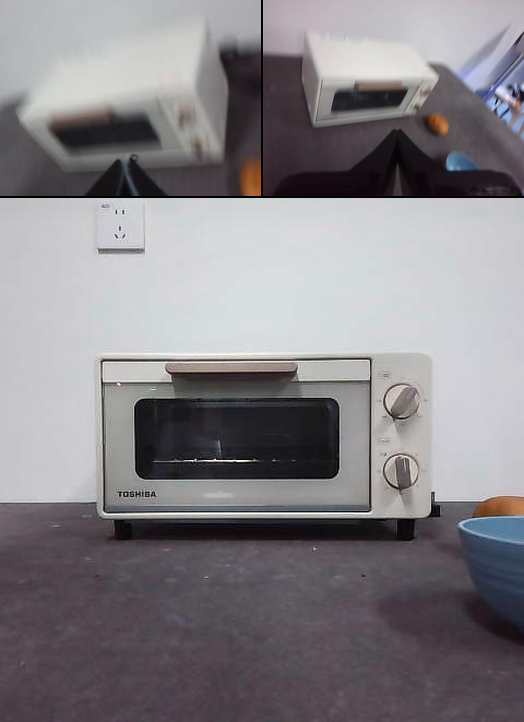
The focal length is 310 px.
Input: Figure out the distance from the fingertips to the oven at [131, 114]. (Unit: mm) Tell me briefly.
Output: Estimated at 391 mm.
